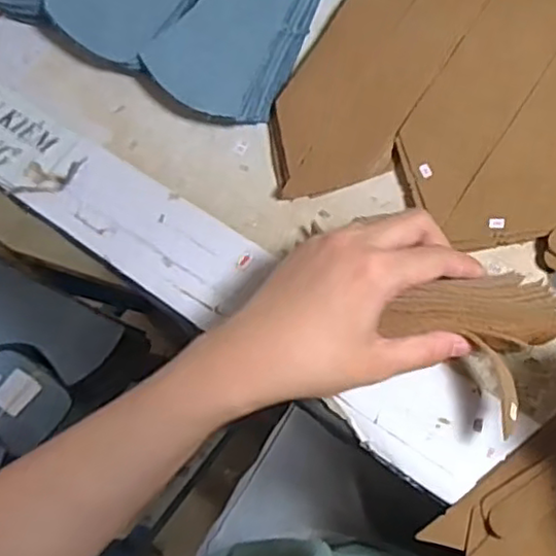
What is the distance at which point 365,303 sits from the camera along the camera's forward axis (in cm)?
30.2

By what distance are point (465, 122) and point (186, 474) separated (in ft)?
2.964

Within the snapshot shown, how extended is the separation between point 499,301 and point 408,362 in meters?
0.064

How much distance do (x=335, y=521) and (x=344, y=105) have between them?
321mm

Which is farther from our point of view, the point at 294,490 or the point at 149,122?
the point at 294,490

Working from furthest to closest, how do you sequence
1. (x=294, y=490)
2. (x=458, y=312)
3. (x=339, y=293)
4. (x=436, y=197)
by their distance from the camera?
(x=294, y=490) → (x=436, y=197) → (x=458, y=312) → (x=339, y=293)

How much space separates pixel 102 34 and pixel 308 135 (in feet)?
0.487

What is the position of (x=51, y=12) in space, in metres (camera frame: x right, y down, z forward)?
(-0.138, -0.169, 0.449)

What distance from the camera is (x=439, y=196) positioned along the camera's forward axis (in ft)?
1.241

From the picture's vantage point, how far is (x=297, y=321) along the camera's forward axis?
30.8 centimetres

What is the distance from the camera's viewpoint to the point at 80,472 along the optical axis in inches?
13.32

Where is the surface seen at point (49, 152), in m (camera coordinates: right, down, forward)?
(-0.139, -0.081, 0.455)

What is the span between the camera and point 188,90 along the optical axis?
41.9 centimetres

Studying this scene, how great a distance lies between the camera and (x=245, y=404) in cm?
31.0

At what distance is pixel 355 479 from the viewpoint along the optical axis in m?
0.552

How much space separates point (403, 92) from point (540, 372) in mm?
187

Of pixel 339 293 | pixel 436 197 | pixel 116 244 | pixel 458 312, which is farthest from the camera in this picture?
pixel 116 244

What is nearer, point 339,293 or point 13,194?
point 339,293

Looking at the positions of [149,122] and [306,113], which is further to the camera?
[149,122]

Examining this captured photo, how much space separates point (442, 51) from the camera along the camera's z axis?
404mm

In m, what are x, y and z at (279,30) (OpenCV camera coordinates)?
(0.003, -0.157, 0.423)

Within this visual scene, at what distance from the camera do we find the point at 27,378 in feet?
2.494

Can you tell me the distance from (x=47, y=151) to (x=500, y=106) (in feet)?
0.939
